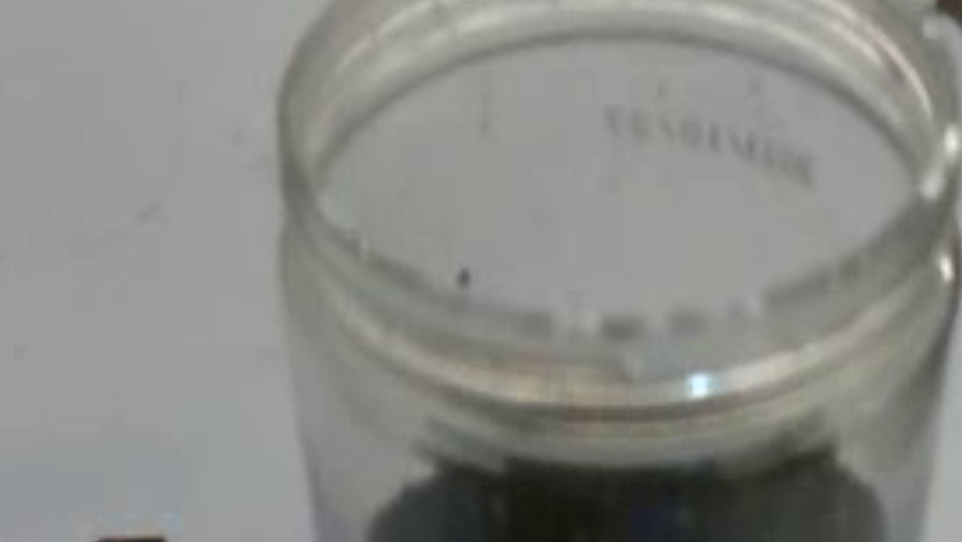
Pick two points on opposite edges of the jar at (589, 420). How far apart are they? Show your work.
Physical span: about 5.9 cm
Edge pixels: (297, 426), (934, 414)
Span in the image = sqrt((934 - 297)^2 + (426 - 414)^2) = 637 px
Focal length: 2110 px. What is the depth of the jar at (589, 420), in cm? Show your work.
Distance = focal length * physical span / span in the image = 2110 * 5.9 / 637 = 19.5 cm
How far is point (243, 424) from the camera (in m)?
0.415
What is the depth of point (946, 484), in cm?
38.3
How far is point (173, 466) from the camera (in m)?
0.409
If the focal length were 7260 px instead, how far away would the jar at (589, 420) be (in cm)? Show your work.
Distance = focal length * physical span / span in the image = 7260 * 5.9 / 637 = 67.2 cm
